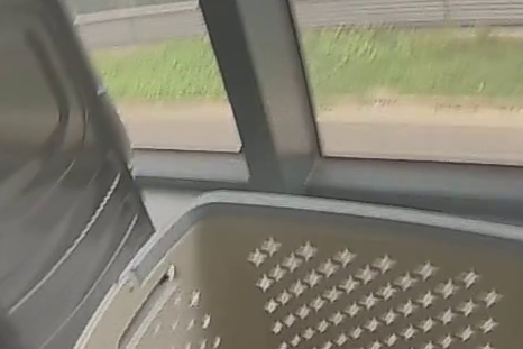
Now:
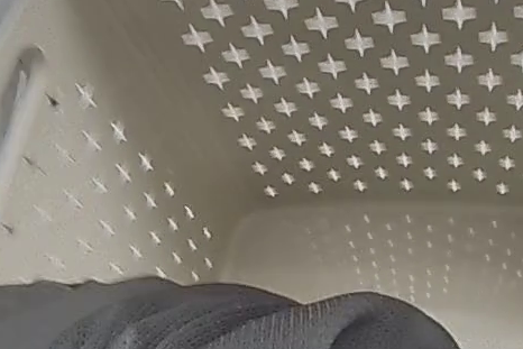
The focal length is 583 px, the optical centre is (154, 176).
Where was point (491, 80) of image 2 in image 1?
[427, 347]
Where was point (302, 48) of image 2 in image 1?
[320, 305]
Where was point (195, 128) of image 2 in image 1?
[252, 333]
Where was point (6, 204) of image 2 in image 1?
[139, 343]
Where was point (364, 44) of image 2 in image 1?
[354, 311]
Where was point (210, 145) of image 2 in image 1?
[259, 345]
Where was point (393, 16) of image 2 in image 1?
[371, 301]
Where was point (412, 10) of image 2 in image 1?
[381, 301]
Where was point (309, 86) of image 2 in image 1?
[322, 326]
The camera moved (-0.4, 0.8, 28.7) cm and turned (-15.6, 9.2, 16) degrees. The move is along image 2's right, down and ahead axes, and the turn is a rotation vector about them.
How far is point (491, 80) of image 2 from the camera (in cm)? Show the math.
In image 1: (427, 347)
Lens distortion: too large to triangulate
Estimated depth ~ 32.6 cm
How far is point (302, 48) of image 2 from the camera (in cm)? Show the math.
In image 1: (320, 305)
Lens distortion: too large to triangulate
Estimated depth ~ 35.4 cm
